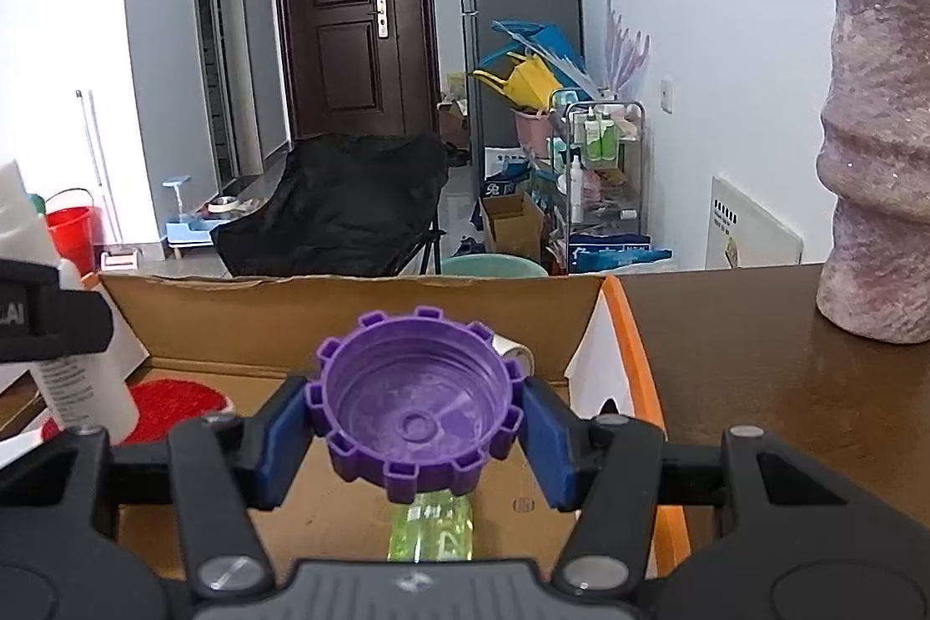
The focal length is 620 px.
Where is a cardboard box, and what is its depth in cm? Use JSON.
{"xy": [514, 224], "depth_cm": 214.2}
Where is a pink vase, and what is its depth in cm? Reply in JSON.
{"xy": [903, 156], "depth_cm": 29.5}
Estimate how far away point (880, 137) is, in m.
0.304
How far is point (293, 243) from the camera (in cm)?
162.6
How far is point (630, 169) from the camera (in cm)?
184.6
